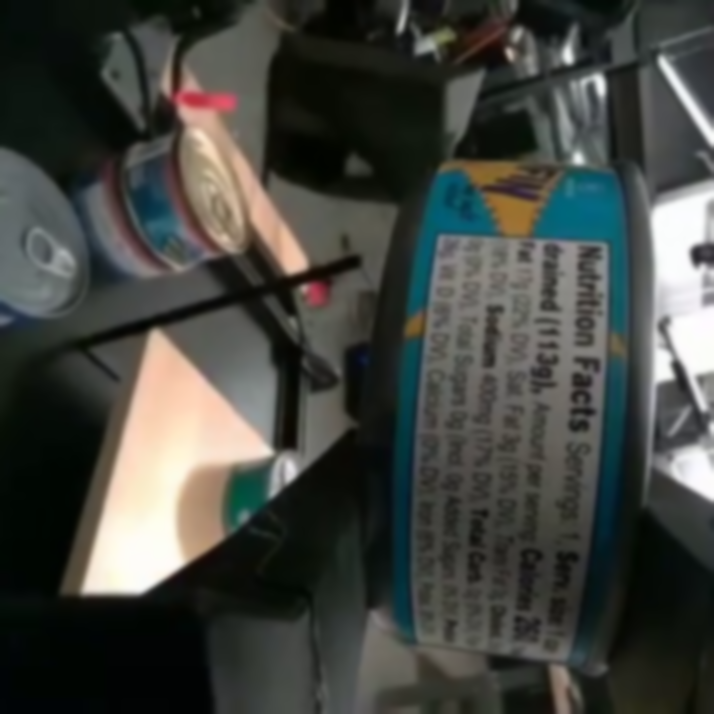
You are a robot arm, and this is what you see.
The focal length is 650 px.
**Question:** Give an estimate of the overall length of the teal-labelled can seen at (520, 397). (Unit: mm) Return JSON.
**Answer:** {"result_mm": 73}

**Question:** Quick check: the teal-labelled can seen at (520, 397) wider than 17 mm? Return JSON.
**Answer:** {"result": true}

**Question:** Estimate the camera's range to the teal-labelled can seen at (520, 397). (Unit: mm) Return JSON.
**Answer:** {"result_mm": 82}

